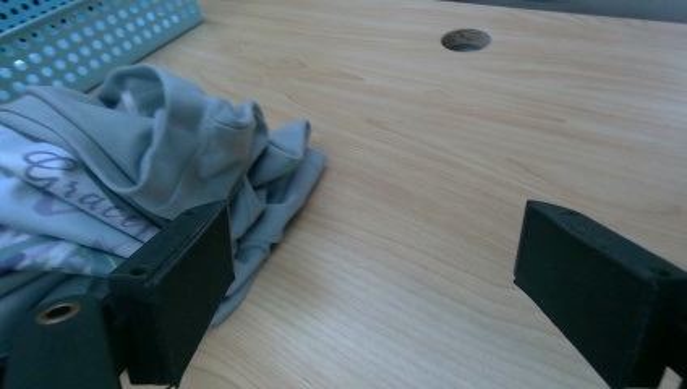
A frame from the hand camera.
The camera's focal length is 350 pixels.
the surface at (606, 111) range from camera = 26.5 centimeters
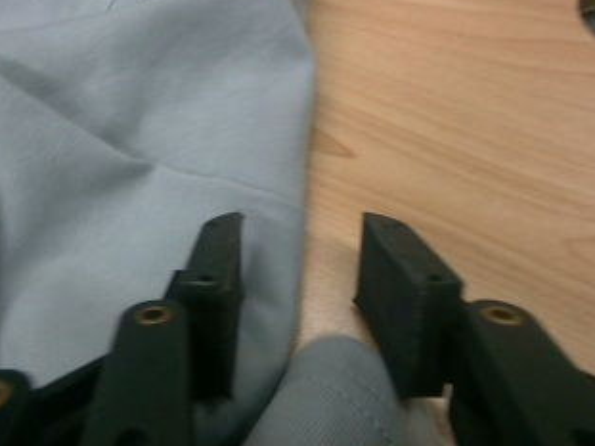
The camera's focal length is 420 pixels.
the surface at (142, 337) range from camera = 6.0 centimeters
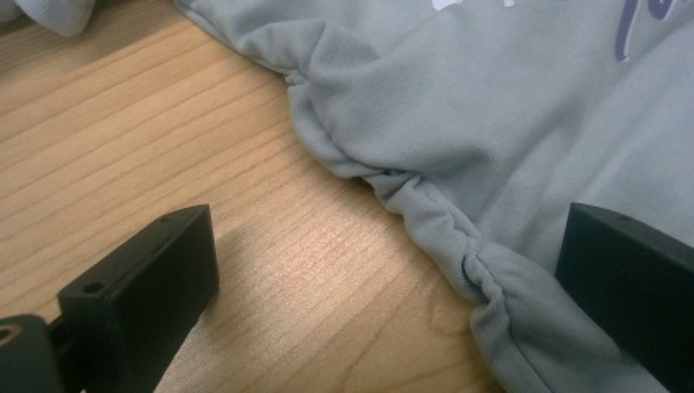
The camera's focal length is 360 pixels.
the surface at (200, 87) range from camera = 12.3 centimeters
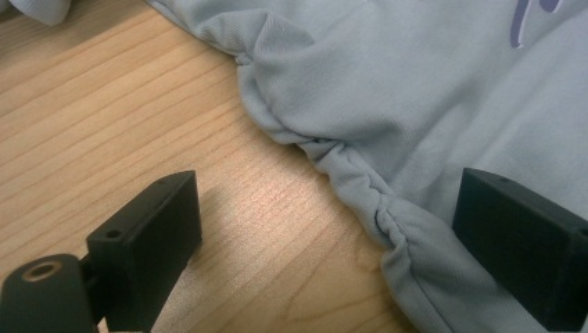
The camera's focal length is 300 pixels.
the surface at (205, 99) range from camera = 12.0 centimeters
